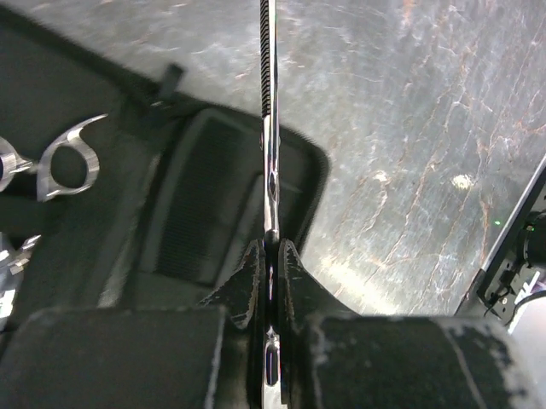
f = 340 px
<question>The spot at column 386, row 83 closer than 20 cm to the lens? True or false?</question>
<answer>false</answer>
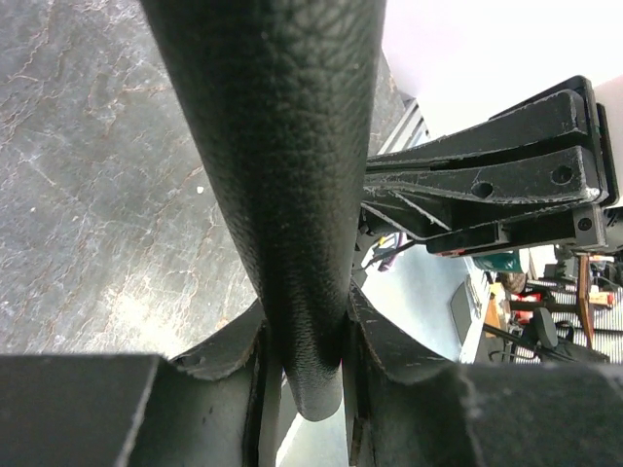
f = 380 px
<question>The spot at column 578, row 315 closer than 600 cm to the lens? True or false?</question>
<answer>true</answer>
